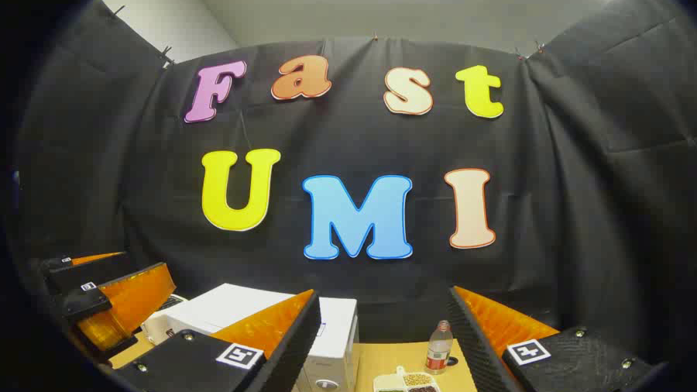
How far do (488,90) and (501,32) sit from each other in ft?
4.79

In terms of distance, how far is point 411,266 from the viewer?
2.418ft

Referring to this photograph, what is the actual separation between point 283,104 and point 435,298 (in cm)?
91.3

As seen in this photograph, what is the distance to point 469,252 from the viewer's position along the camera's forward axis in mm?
727

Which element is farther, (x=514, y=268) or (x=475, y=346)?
(x=514, y=268)

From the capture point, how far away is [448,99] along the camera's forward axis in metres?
0.80

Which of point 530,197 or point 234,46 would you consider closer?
point 530,197

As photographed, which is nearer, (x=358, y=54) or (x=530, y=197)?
(x=530, y=197)

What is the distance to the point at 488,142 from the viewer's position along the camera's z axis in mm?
762

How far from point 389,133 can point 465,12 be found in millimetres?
1671

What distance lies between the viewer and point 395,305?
722 mm

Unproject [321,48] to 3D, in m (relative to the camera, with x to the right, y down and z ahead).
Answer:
(-0.131, -0.674, 0.836)

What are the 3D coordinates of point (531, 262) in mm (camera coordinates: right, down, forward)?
(618, 270, 649)

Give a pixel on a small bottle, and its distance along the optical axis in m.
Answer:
[438, 348], 0.468 m

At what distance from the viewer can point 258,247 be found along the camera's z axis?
76.0 cm

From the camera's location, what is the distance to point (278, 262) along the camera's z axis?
75.6cm

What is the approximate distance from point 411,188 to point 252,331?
72.2 centimetres

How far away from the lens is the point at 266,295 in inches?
23.71
